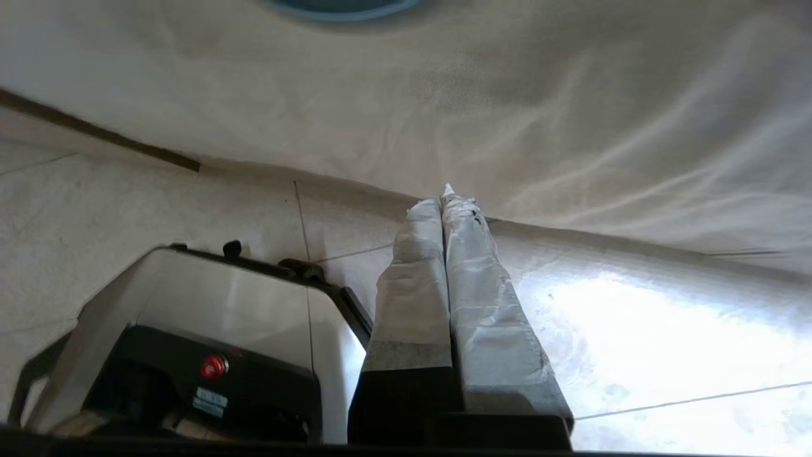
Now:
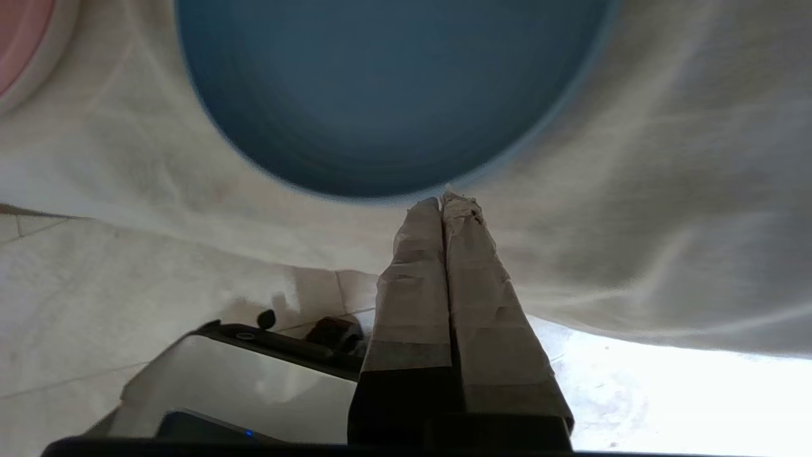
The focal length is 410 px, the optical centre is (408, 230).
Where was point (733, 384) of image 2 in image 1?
[659, 325]
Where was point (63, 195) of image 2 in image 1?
[58, 47]
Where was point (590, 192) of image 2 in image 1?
[519, 23]
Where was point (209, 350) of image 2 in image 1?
[176, 264]
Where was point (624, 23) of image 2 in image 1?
out of view
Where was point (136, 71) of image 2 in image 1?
out of view
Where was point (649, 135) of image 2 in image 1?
out of view
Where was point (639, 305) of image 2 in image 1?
[557, 125]
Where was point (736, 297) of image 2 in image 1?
[626, 108]
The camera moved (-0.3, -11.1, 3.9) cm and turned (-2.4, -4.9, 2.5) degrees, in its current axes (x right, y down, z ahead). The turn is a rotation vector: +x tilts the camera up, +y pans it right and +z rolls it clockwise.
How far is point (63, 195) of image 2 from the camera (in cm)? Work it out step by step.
Match in image 1: (58, 47)
Lens distortion: small
Corrected for the turn = (58, 47) rotated by (2.4, 4.9, -2.5) degrees = (102, 53)
Parallax in y = 53 - 195 = -142 px
Pixels from centre = 53 - 230 = -177 px
Depth = (focal length * move down - pixels from centre * move ahead) / parallax = (410 * (-11.1) - (-177) * 3.9) / (-142) = (-4551 - (-690.3)) / (-142) = -3860.7 / (-142) = 27.2 cm
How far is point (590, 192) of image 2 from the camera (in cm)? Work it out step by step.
Match in image 1: (519, 23)
Lens distortion: small
Corrected for the turn = (519, 23) rotated by (2.4, 4.9, -2.5) degrees = (551, -11)
Parallax in y = -11 - 192 = -203 px
Pixels from centre = -11 - 230 = -241 px
Depth = (focal length * move down - pixels from centre * move ahead) / parallax = (410 * (-11.1) - (-241) * 3.9) / (-203) = (-4551 - (-939.9)) / (-203) = -3611.1 / (-203) = 17.8 cm
